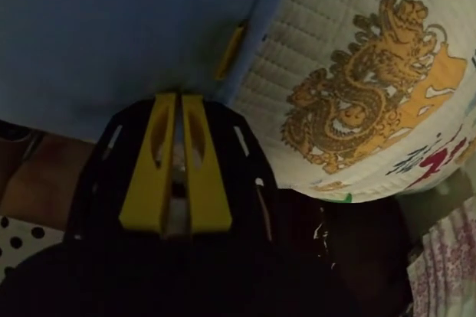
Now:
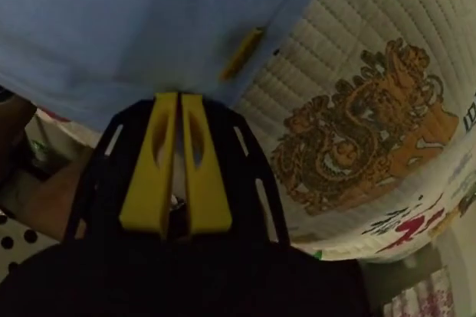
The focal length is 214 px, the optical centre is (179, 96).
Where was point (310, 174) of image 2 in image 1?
[321, 139]
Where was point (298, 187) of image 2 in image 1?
[312, 151]
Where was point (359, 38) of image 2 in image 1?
[348, 4]
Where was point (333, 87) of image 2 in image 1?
[328, 59]
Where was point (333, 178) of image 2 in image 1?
[344, 138]
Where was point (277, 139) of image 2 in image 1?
[284, 115]
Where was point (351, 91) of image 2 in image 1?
[348, 59]
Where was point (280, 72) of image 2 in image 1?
[272, 55]
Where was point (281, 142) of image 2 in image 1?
[289, 116]
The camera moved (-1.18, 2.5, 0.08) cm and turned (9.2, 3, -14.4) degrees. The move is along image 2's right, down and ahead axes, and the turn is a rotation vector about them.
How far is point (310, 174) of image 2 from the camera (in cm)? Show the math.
Same point in image 1: (321, 139)
Lens distortion: too large to triangulate
Depth ≈ 15.8 cm
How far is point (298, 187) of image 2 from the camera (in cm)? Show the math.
Same point in image 1: (312, 151)
Lens distortion: too large to triangulate
Depth ≈ 16.6 cm
